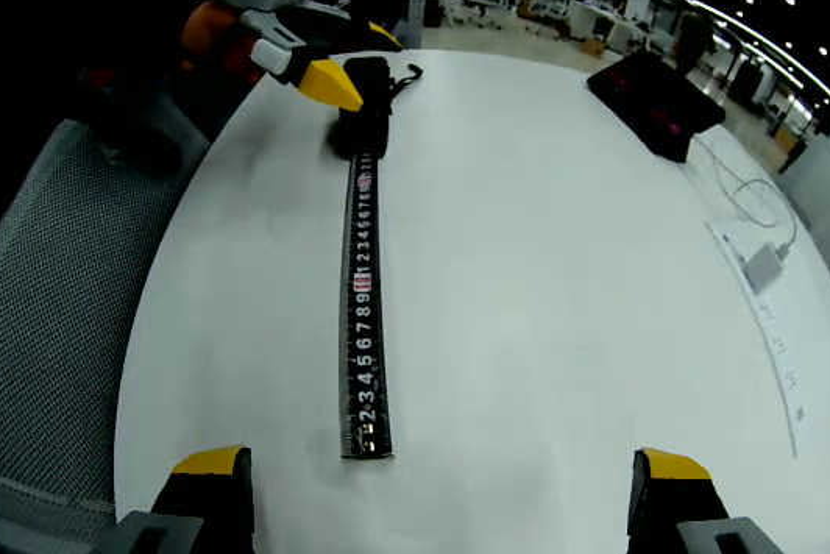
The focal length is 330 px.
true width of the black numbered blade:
1.0 in
